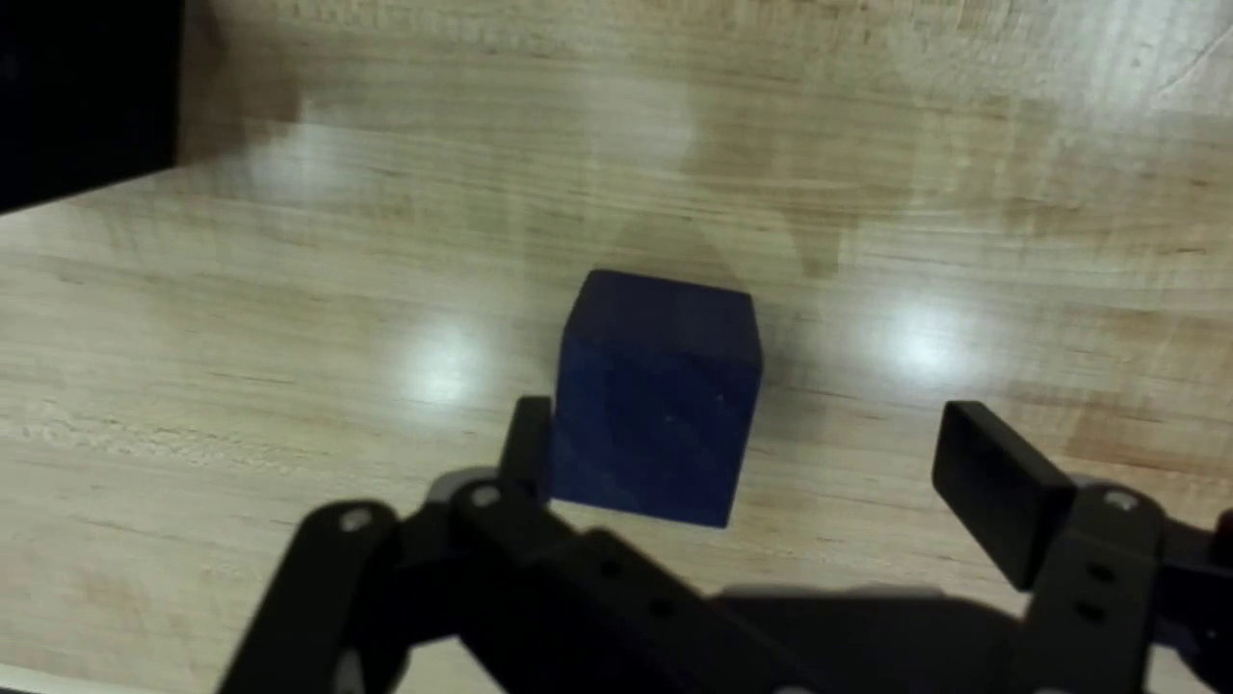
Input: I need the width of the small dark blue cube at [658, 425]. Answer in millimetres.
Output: ~49 millimetres
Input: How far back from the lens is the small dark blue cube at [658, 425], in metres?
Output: ~0.17 metres
